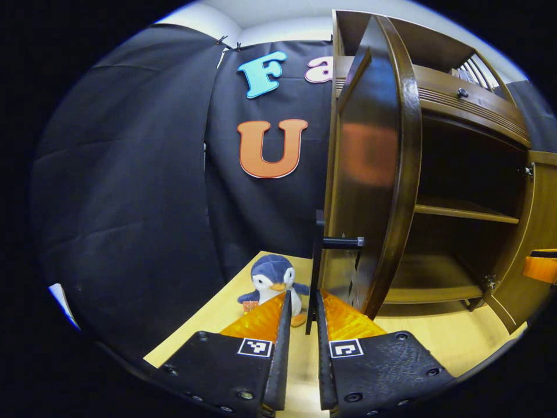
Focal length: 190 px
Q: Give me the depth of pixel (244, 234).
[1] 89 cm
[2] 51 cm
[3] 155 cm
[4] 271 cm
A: [1] 89 cm
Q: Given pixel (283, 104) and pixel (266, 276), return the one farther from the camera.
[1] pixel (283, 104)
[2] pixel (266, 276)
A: [1] pixel (283, 104)
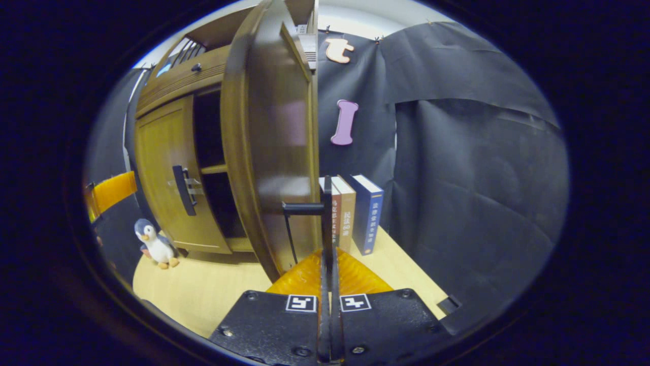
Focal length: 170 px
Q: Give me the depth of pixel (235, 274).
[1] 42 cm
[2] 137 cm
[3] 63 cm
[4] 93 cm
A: [1] 42 cm
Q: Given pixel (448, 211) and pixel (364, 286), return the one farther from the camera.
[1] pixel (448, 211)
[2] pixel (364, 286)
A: [1] pixel (448, 211)
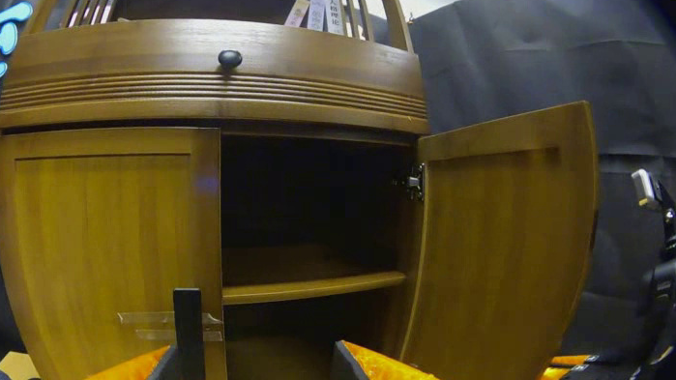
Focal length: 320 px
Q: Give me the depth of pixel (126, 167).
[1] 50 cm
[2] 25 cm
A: [2] 25 cm
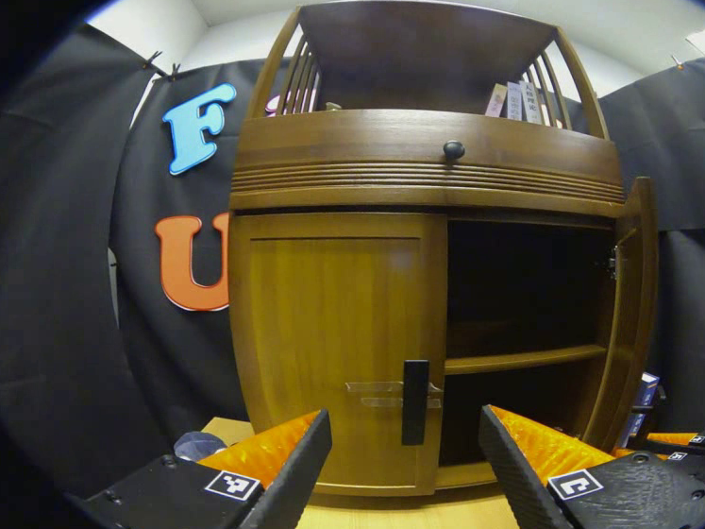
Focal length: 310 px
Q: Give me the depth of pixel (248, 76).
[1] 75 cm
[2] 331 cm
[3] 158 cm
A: [1] 75 cm
